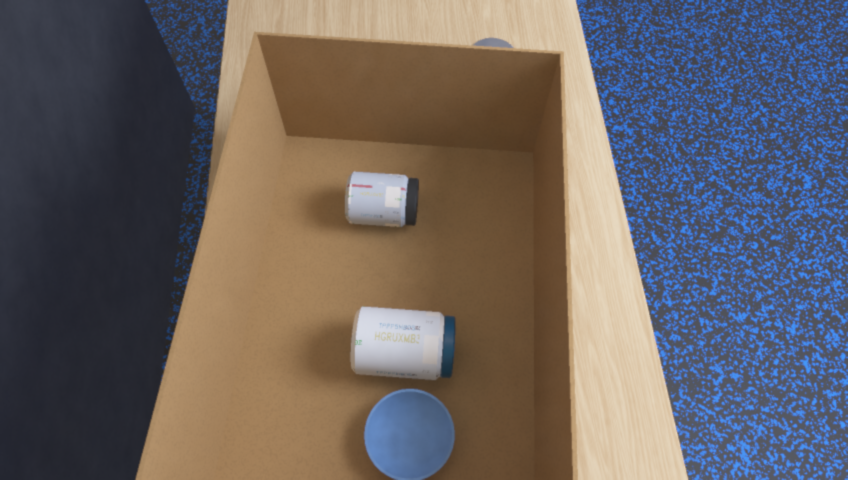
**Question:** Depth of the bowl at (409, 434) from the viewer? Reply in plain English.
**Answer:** Approximately 81.8 cm.

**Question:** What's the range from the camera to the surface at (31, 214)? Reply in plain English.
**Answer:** The camera is 110.4 cm from the surface at (31, 214).

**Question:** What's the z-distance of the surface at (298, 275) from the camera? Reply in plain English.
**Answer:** 92.2 cm from the camera.

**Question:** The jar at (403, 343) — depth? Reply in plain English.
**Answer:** That's 79.1 cm.

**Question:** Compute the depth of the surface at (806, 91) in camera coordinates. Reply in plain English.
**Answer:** I'd estimate 210.8 cm.

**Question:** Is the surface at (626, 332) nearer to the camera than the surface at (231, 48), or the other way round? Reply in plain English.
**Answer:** The closer one is the surface at (626, 332).

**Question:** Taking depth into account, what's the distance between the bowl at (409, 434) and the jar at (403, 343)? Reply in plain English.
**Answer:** 12.2 cm or so.

